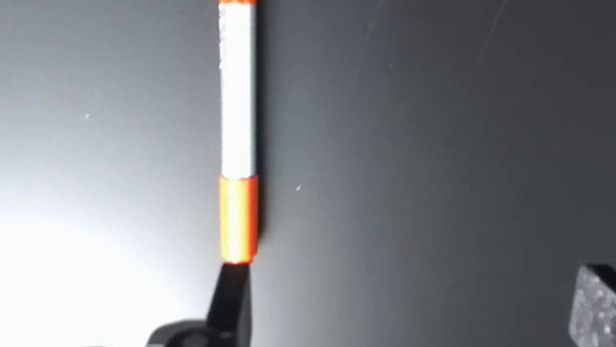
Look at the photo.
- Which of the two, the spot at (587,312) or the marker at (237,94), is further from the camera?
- The marker at (237,94).
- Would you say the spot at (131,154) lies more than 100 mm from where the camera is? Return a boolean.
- True
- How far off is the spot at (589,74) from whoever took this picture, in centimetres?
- 31.6 cm.
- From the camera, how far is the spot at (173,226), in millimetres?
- 319 mm.
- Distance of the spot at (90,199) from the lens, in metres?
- 0.311 m.
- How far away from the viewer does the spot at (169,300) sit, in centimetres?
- 33.0 cm.
